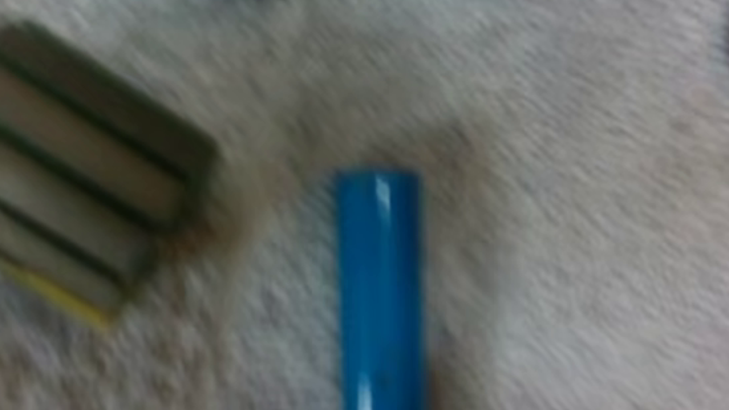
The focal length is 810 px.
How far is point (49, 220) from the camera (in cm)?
12.7
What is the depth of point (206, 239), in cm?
15.9
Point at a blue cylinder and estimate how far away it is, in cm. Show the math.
Pixel: (379, 231)
Opposite edges: (341, 336), (421, 334)
Span in pixels = √((421 - 341)² + (336 - 334)²) = 80 px
Physical span ≈ 1.5 cm
Depth = focal length × physical span / span in pixels = 810 × 1.5 / 80 = 15.2 cm
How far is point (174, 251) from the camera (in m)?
0.159
